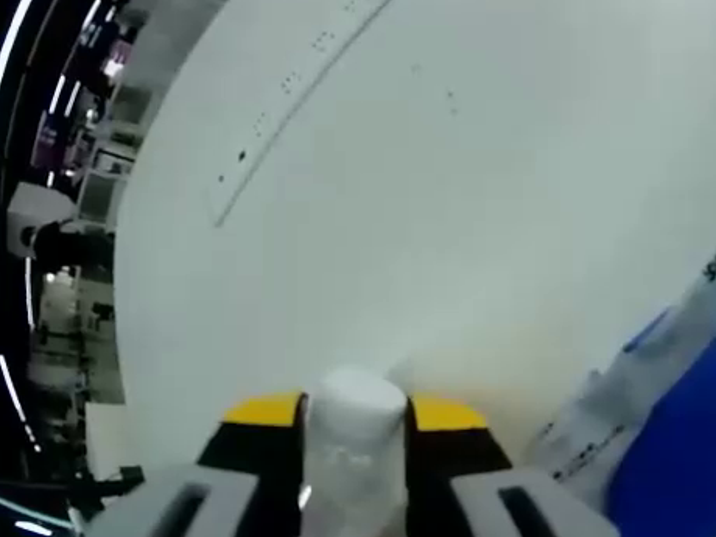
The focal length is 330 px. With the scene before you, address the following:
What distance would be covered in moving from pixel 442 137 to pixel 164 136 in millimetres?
559

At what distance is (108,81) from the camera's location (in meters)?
1.631

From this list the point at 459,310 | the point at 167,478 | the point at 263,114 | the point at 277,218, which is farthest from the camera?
the point at 263,114

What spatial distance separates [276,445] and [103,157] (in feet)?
11.743

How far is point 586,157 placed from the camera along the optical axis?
9.3 cm

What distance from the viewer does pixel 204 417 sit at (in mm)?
236

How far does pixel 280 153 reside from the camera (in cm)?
21.2

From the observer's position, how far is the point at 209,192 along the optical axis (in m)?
0.283

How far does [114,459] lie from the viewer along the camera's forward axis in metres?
1.142

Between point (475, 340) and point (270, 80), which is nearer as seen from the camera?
point (475, 340)

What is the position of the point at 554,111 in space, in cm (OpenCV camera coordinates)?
(7.9, -6.1, 10.2)

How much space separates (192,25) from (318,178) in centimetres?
100.4

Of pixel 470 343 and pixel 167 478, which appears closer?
pixel 167 478

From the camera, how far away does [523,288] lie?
0.346 feet

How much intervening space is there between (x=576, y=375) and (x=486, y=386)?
0.034 m

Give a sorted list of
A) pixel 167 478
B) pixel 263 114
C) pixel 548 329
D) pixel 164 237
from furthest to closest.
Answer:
pixel 164 237
pixel 263 114
pixel 548 329
pixel 167 478

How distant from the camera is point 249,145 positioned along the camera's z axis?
245 millimetres

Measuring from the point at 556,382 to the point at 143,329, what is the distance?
18.44 inches

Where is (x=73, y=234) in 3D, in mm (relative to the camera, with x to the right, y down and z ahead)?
(-2745, -292, 2250)

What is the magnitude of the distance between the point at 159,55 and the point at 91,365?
4.717 m

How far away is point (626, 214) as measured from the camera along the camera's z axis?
0.083 meters

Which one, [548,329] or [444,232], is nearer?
[548,329]

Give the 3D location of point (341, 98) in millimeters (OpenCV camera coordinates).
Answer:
(-10, -104, 181)
